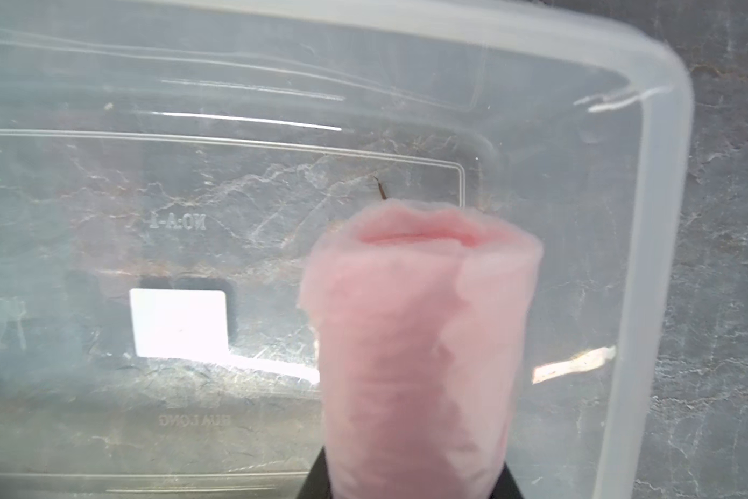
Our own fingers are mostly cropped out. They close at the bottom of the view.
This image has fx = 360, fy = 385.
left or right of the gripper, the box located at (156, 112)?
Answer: Left.
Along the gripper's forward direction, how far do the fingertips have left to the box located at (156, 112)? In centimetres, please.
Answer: Around 9.4 centimetres.
